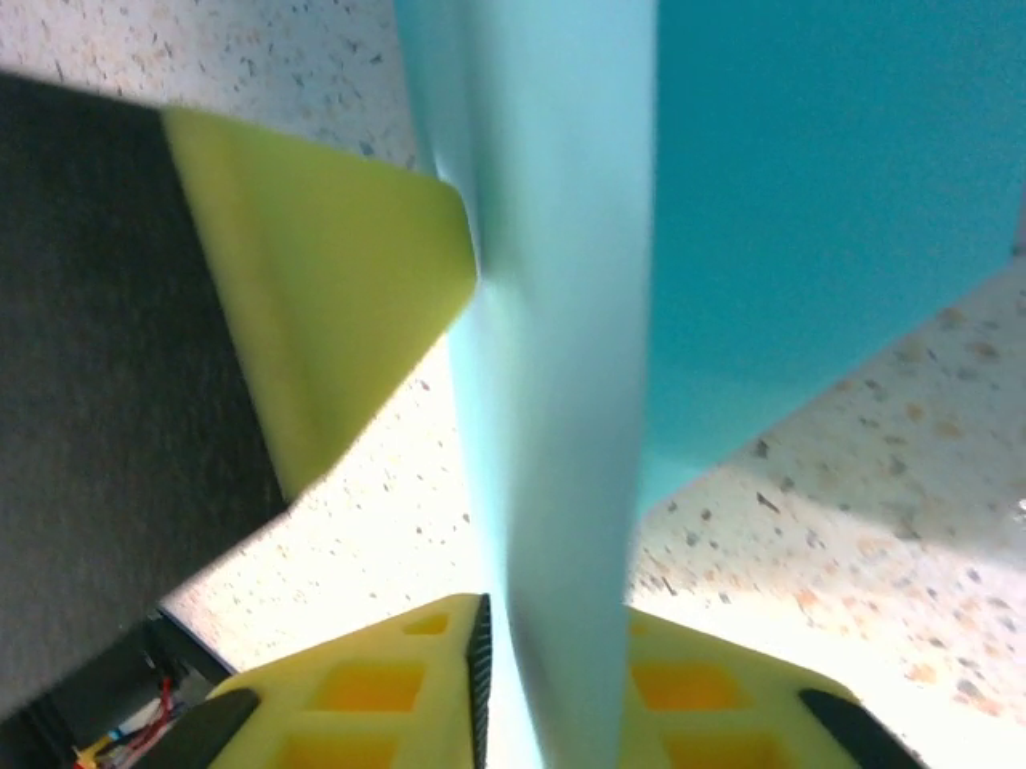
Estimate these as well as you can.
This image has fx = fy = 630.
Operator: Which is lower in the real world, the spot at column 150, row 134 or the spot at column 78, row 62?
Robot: spot at column 78, row 62
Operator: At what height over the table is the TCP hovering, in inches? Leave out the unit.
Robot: 1.6
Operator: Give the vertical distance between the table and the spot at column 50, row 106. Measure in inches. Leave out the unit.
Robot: 3.0
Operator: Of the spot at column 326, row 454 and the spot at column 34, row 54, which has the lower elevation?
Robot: spot at column 34, row 54
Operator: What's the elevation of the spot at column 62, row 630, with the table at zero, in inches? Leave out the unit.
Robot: 3.5
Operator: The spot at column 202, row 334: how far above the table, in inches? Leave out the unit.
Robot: 2.8
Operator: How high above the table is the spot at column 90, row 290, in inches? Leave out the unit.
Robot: 3.0
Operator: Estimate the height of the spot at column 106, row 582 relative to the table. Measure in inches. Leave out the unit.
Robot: 3.3
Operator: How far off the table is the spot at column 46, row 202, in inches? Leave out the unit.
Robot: 3.1
